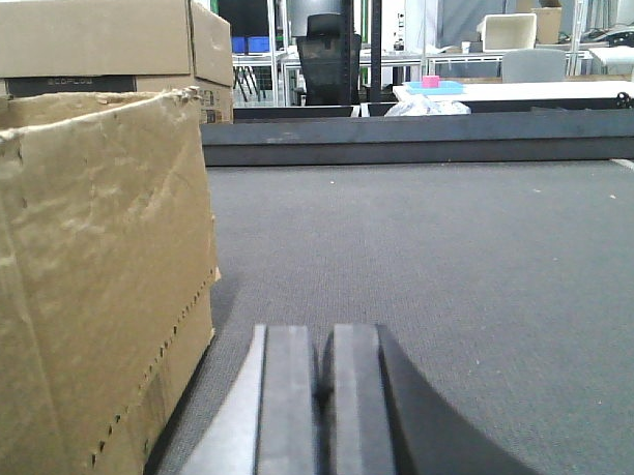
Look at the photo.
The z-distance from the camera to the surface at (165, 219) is 301 millimetres.
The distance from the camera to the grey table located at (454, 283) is 501 millimetres.
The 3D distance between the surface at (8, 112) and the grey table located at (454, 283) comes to 407 millimetres.
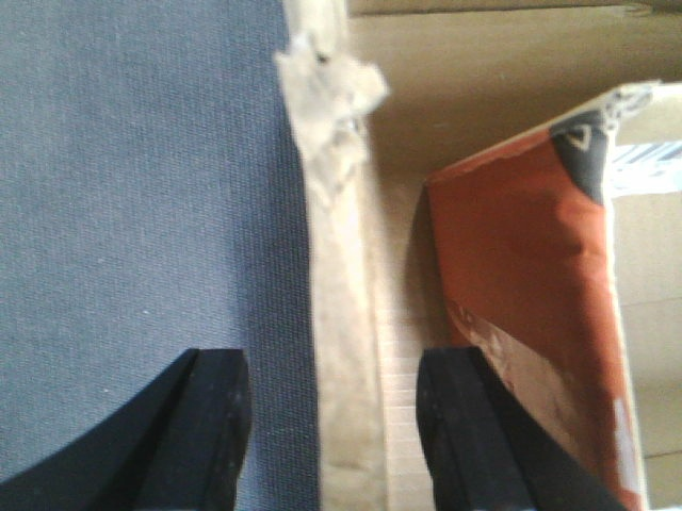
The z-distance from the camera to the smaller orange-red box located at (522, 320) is 133 millimetres.
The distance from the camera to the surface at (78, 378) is 245 millimetres.
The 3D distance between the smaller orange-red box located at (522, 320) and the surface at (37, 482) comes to 109 millimetres.
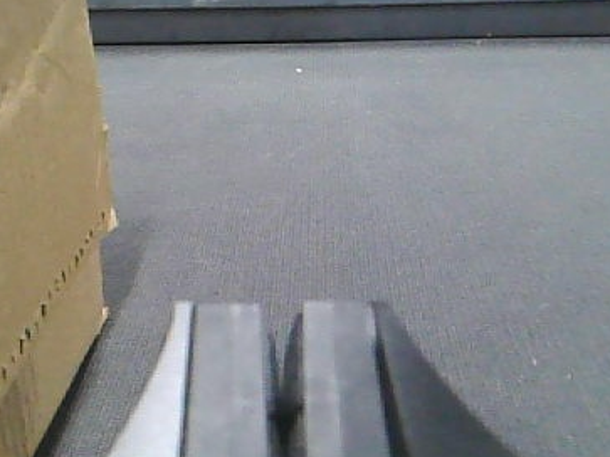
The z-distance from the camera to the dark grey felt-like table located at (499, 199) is 551 millimetres.
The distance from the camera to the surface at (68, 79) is 340 millimetres.
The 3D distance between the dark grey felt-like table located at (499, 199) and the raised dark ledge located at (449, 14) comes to 459 millimetres.
